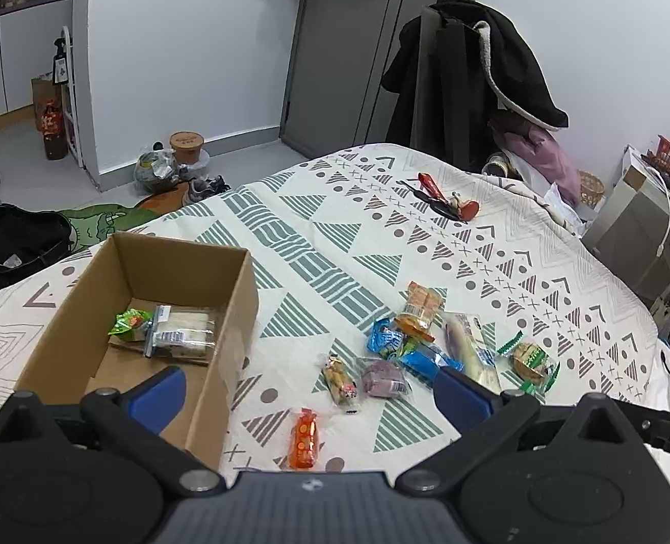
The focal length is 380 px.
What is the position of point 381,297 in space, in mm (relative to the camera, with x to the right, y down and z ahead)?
(58, 31, 465)

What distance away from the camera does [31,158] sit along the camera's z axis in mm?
1303

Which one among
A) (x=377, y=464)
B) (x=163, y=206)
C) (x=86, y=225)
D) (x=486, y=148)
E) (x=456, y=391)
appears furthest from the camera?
(x=163, y=206)

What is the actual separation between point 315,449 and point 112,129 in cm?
132.8

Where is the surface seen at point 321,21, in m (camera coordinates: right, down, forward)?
(-0.038, -1.052, 1.342)

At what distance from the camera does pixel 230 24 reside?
1206mm

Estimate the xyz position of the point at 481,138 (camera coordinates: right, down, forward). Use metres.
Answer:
(0.367, -0.330, 0.856)

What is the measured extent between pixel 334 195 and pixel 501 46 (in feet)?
1.87

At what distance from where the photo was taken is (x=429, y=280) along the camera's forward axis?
506 mm

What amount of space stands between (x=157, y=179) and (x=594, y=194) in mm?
1411

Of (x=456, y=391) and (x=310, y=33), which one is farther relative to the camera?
(x=310, y=33)

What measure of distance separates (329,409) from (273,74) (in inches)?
62.17

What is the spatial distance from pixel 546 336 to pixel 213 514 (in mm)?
515

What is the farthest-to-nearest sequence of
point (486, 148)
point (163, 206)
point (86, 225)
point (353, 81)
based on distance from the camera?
point (353, 81) → point (163, 206) → point (86, 225) → point (486, 148)

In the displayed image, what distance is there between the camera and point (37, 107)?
138.3 cm

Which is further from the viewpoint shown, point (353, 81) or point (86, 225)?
point (353, 81)

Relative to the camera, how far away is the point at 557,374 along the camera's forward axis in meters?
0.41

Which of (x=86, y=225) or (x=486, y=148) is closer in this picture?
(x=486, y=148)

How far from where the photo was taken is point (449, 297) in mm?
489

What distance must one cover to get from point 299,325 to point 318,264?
102 millimetres

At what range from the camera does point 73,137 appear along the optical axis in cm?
126.0

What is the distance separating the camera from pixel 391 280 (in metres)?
0.49

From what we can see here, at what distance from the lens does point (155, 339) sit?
0.32 metres
